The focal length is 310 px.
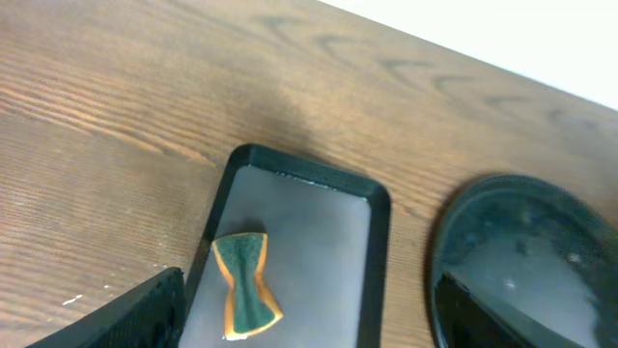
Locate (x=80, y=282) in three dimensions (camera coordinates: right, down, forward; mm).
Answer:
(-208, 98, 280)

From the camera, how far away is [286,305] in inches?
12.47

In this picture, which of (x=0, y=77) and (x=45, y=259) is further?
(x=0, y=77)

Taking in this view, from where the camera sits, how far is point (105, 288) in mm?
284

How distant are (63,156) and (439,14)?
0.565 m

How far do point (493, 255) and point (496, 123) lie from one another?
231 mm

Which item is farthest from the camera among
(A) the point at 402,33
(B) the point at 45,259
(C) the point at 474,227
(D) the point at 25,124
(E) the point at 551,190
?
(A) the point at 402,33

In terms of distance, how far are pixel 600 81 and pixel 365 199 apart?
558 mm

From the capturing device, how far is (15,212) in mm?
289

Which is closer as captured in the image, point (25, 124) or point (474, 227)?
point (25, 124)

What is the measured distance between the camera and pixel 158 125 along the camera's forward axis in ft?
1.180

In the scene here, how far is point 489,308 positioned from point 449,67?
21.81 inches

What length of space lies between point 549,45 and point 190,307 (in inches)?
26.58

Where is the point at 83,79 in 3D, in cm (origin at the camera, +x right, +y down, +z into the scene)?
(-26.2, -10.9, 35.7)

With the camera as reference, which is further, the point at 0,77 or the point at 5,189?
the point at 0,77

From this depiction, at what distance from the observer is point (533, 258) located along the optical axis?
0.420 m

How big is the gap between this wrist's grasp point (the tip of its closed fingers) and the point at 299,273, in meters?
0.249

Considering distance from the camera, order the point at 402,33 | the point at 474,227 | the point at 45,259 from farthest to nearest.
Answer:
the point at 402,33
the point at 474,227
the point at 45,259

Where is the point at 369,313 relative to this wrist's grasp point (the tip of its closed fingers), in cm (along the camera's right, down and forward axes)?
(6.0, 10.8, 22.3)

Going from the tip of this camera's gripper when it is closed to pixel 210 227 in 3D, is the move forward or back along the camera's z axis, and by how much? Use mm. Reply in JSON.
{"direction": "forward", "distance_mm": 216}

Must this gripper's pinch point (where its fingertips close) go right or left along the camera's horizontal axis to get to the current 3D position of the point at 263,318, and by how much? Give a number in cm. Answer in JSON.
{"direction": "left", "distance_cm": 4.2}

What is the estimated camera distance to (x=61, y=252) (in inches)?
11.25

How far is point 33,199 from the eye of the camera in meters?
0.296

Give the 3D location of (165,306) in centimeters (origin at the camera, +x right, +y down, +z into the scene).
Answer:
(-3.9, 3.5, 8.3)

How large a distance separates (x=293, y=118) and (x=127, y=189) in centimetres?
20.9

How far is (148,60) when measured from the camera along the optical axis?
389 mm

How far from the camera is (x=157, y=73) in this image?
386mm
